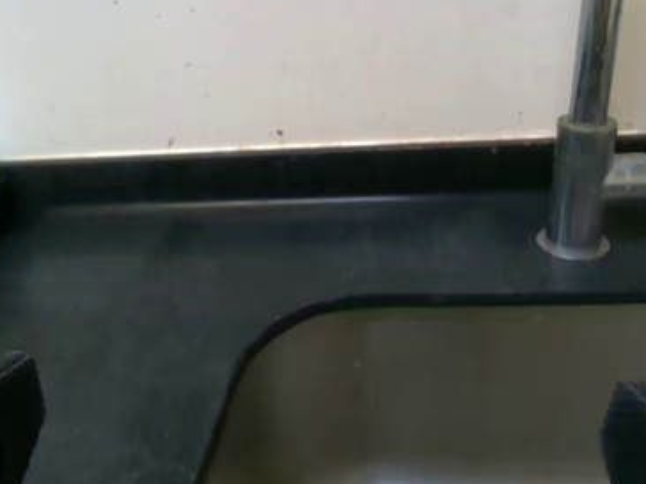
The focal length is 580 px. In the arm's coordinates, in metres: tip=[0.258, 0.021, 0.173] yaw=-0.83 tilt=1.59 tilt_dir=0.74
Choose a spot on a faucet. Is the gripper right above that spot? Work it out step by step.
Faucet: at (598, 174)
Where the gripper would land: below the picture
Gap right in the picture ≈ 0.167 m
Gap up in the picture ≈ 0.284 m
Picture right, in the arm's axes = (cos(yaw), sin(yaw)) = (cos(-0.83), sin(-0.83)) = (0.675, -0.738)
Picture up, in the arm's axes = (-sin(yaw), cos(yaw)) = (0.738, 0.675)
Move = gap right × picture right + gap up × picture up = 0.167 × (0.675, -0.738) + 0.284 × (0.738, 0.675) = (0.322, 0.068) m
Target = tip + move = (0.258, 0.021) + (0.322, 0.068) = (0.580, 0.089) m
Distance to move = √(0.322² + 0.068²) = 0.329 m
Lined up (within 0.02 m)? 0.329 ≥ 0.02, so no
